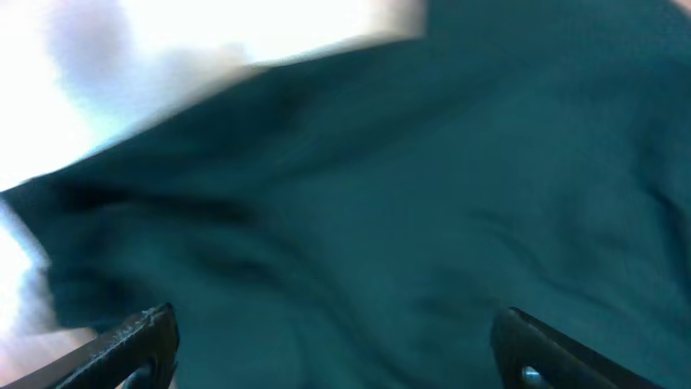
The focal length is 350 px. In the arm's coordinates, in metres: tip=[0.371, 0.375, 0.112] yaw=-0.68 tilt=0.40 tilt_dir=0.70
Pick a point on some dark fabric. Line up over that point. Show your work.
Dark fabric: at (425, 182)
Where the gripper would land: (327, 245)
Gap right in the picture ~ 0.059 m
Gap up in the picture ~ 0.037 m
Picture right, in the arm's axes = (cos(yaw), sin(yaw)) = (cos(-0.68), sin(-0.68)) = (0.778, -0.629)
Picture up, in the arm's axes = (-sin(yaw), cos(yaw)) = (0.629, 0.778)
Move = gap right * picture right + gap up * picture up = 0.059 * (0.778, -0.629) + 0.037 * (0.629, 0.778) = (0.069, -0.008) m
Goal = tip + move = (0.371, 0.375) + (0.069, -0.008) = (0.440, 0.367) m
Length of the move = sqrt(0.069**2 + (-0.008)**2) = 0.069 m
Lined up to begin with (within 0.02 m)? 0.069 >= 0.02, so no
